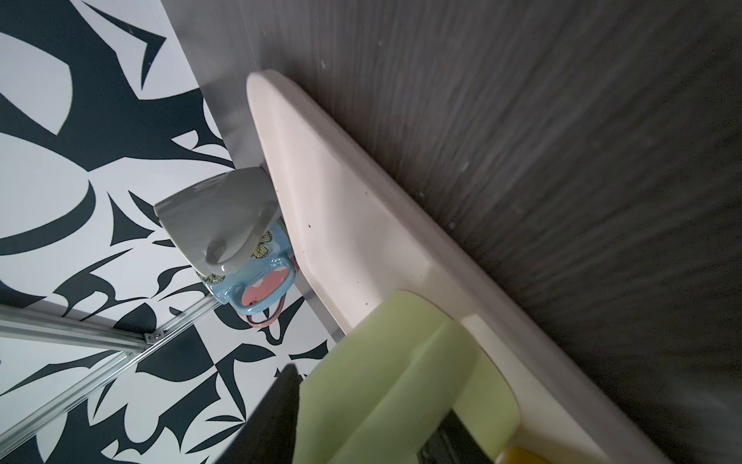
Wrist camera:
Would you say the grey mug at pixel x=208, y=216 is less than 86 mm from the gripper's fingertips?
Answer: no
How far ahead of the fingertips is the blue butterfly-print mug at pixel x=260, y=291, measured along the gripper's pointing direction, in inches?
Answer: ~8 in
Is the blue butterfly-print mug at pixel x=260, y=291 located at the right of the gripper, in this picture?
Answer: no
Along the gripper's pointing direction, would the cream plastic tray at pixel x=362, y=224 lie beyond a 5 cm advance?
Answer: yes
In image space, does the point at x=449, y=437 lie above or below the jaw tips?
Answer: below
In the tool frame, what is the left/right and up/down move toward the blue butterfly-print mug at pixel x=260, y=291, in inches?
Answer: left by 5 in, down by 4 in
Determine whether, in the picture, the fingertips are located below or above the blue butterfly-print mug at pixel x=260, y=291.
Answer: below
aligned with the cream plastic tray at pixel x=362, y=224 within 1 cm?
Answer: no
